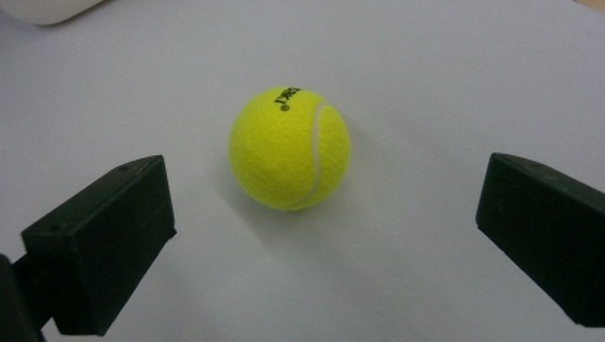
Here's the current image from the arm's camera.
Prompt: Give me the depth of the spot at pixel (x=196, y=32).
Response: 26 cm

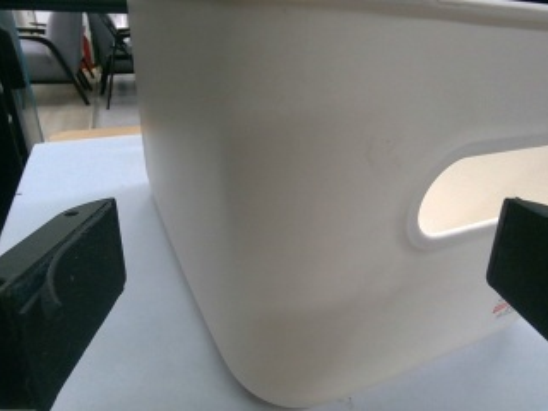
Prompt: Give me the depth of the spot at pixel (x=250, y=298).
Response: 12 cm

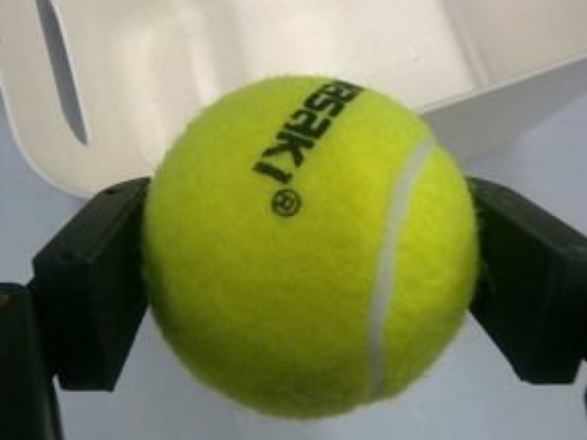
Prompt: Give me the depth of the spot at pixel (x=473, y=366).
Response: 26 cm

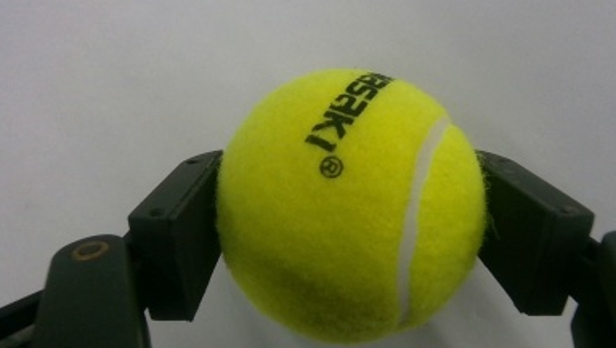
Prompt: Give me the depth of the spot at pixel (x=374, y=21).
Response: 13 cm

